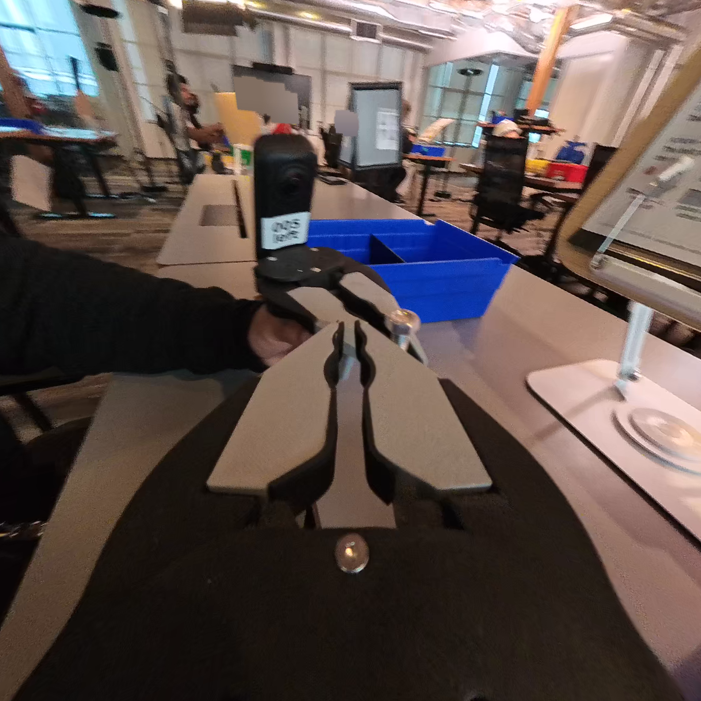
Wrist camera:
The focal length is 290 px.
The scene depth at the point at <288, 476> is 66 mm.
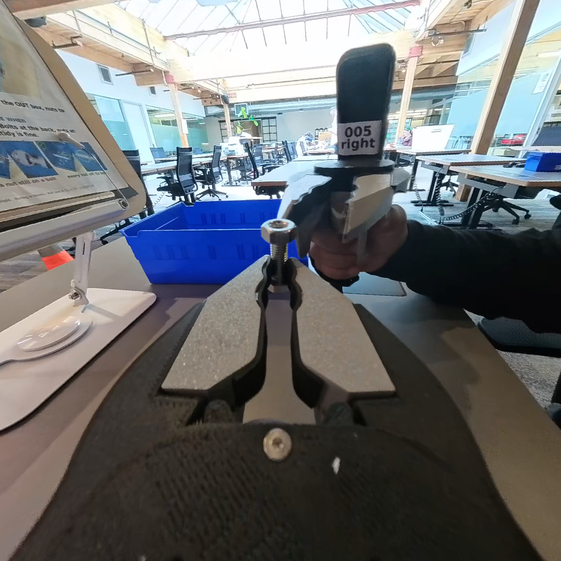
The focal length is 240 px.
The scene depth at the point at <163, 8> is 4302 mm.
